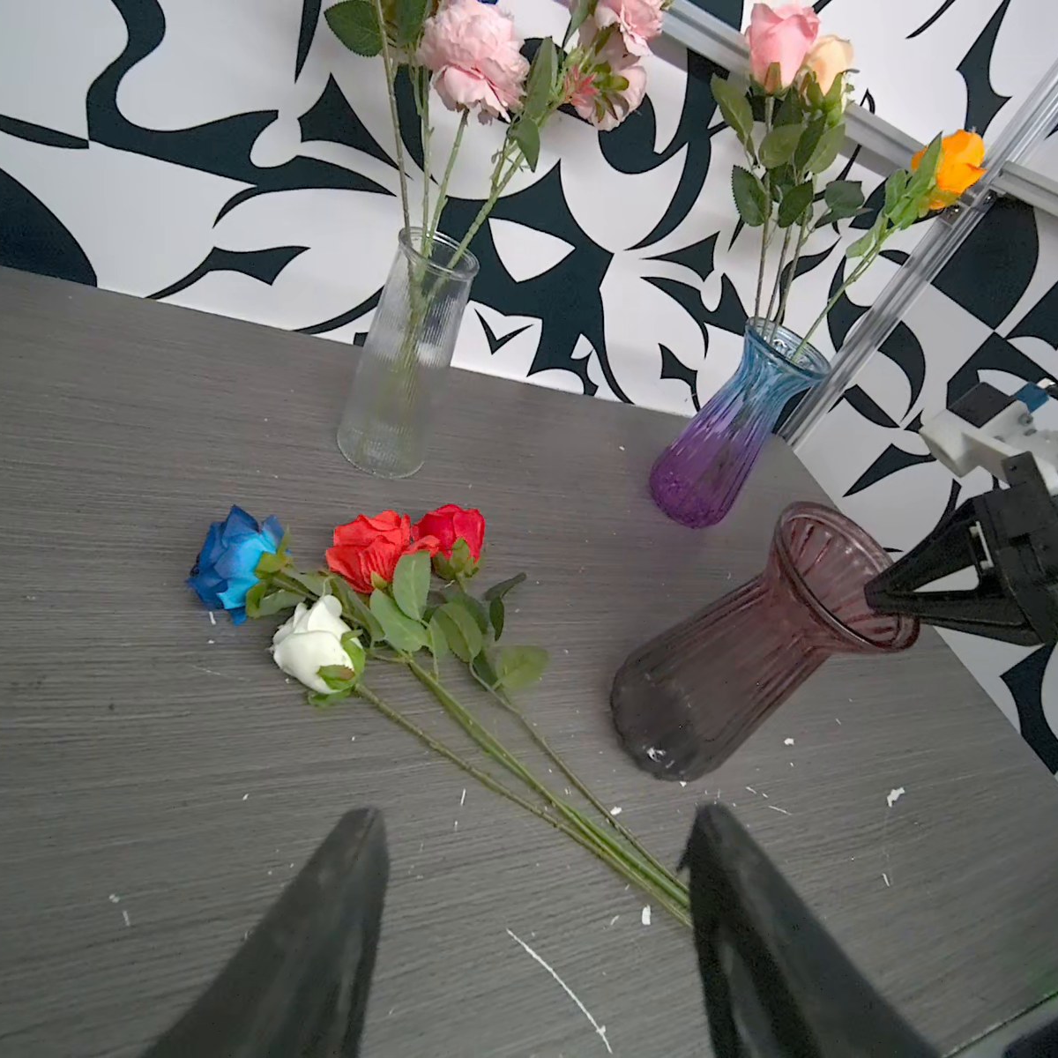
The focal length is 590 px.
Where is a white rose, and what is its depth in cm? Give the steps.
Pixel: (307, 641)
Edges: (289, 619), (351, 667)
Size in pixels = √((351 - 289)² + (667 - 619)²) = 78 px
Physical size ≈ 5.0 cm
Depth = focal length × physical size / size in pixels = 590 × 5.0 / 78 = 37.8 cm
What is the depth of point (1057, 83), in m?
0.767
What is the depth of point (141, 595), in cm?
40.2
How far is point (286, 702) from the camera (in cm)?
39.4
